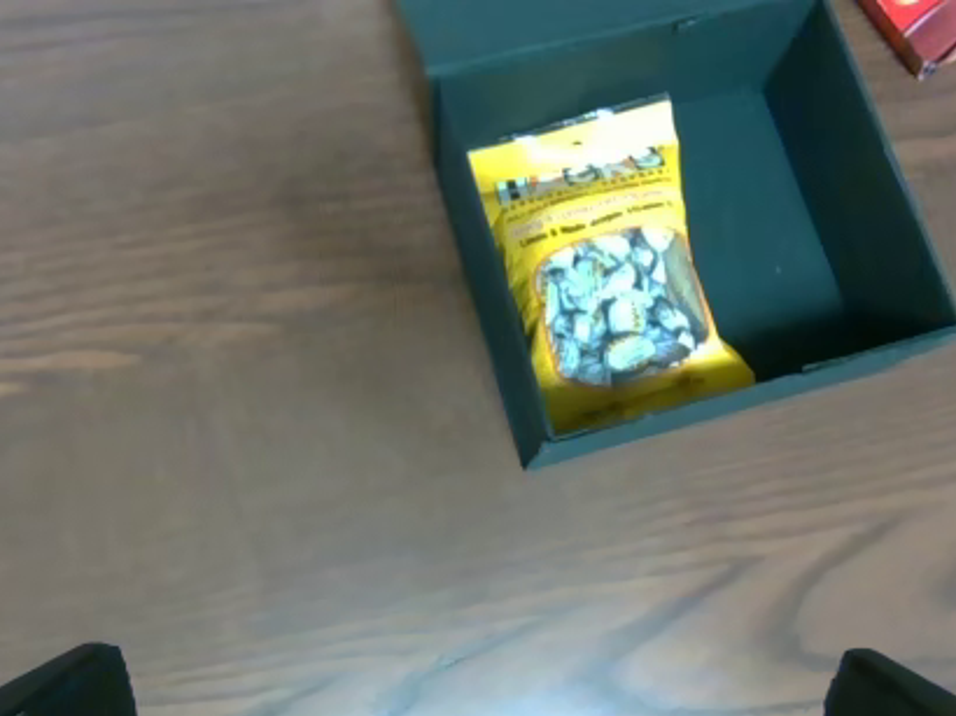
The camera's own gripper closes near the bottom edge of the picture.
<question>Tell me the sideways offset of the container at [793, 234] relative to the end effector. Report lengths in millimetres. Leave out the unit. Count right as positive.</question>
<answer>179</answer>
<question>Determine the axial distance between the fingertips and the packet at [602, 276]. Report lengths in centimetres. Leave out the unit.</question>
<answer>30.2</answer>
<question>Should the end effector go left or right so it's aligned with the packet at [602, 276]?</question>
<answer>right</answer>
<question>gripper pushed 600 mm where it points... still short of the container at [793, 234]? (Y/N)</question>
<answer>N</answer>
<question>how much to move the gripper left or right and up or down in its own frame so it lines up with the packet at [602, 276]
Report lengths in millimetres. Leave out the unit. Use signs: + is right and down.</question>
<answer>(65, 30)</answer>
